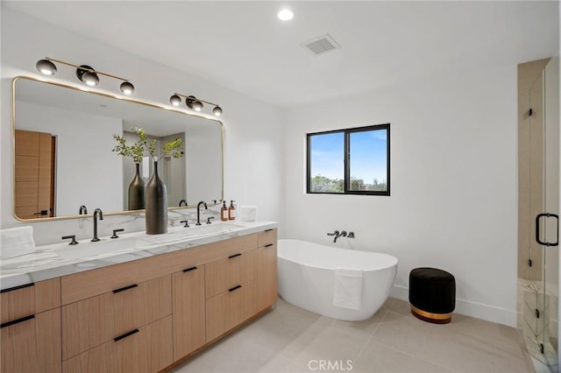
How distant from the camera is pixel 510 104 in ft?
8.32

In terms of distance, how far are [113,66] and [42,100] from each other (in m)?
0.58

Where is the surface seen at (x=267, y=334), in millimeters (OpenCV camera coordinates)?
(-118, 1366, 2439)

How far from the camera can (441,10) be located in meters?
1.74

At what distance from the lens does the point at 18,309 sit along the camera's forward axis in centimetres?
126

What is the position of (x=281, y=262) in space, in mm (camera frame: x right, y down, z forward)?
(15, 854, 2971)

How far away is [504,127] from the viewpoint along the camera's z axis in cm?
257

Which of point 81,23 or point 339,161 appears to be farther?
point 339,161

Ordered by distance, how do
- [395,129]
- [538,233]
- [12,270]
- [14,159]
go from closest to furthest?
[12,270] < [14,159] < [538,233] < [395,129]

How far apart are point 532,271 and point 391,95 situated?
2220 mm

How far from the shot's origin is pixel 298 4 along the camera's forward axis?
1.68 meters

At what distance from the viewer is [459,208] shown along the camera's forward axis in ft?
9.20

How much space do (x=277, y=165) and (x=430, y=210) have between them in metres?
2.10

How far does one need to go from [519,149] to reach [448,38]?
51.4 inches

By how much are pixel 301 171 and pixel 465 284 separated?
2387mm

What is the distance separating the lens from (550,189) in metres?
1.88

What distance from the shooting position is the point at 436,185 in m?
2.93

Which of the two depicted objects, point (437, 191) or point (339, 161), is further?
point (339, 161)

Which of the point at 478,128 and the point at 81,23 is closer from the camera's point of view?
the point at 81,23

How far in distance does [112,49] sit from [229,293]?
2.27 m

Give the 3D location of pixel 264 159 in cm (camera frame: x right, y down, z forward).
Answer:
(-23, -38, 373)

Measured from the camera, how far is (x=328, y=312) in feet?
8.95

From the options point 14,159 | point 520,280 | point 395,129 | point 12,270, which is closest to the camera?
point 12,270
